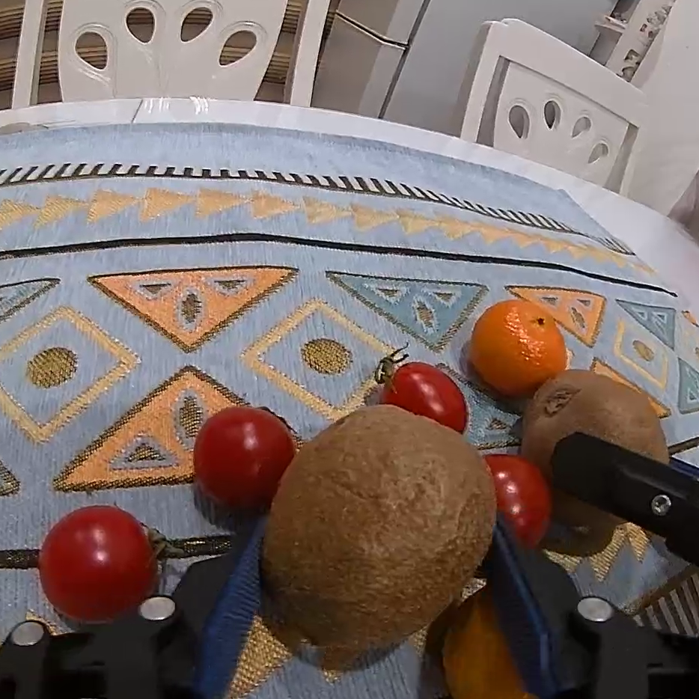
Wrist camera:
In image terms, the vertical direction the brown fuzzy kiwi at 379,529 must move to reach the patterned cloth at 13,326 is up.
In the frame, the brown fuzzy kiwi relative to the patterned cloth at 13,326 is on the right.
